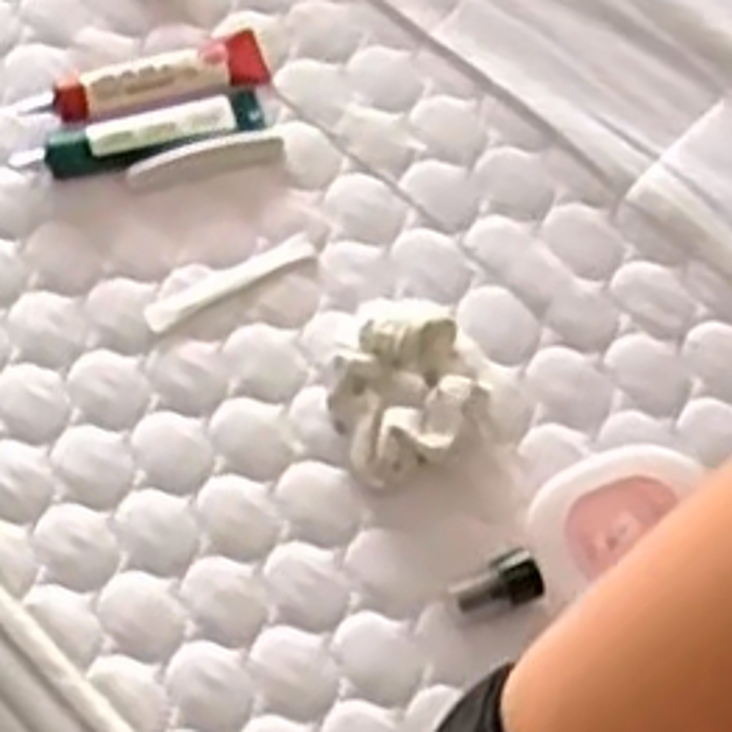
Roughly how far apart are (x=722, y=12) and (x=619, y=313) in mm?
170

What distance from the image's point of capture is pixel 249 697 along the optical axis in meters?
0.74

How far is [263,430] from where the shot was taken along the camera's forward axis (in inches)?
30.56

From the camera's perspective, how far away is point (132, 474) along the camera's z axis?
76.6 centimetres

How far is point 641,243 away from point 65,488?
0.29 metres

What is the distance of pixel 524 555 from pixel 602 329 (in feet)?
0.39

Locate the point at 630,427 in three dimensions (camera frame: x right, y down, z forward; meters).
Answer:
(0.117, 0.026, 0.788)

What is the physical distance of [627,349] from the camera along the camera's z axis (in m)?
0.80

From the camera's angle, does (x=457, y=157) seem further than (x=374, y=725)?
Yes

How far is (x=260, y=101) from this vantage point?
32.59 inches

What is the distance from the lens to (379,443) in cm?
75.9

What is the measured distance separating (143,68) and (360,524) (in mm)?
248

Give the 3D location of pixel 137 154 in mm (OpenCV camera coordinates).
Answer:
(-109, -101, 810)

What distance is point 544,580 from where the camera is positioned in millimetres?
750

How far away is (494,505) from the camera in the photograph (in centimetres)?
77.5

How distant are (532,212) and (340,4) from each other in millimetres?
145

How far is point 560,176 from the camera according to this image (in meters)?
0.82

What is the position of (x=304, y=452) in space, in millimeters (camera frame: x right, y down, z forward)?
(-28, 38, 776)

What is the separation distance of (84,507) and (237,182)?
172 millimetres
